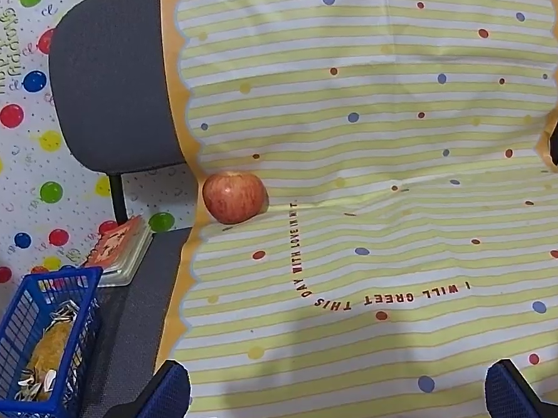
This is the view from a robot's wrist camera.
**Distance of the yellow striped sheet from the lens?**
Looks like 14.6 inches.

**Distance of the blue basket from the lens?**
Looks like 11.7 inches.

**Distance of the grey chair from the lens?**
Looks like 15.9 inches.

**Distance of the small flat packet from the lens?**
Looks like 16.5 inches.

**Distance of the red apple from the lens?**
Looks like 18.3 inches.

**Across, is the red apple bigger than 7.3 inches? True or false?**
False

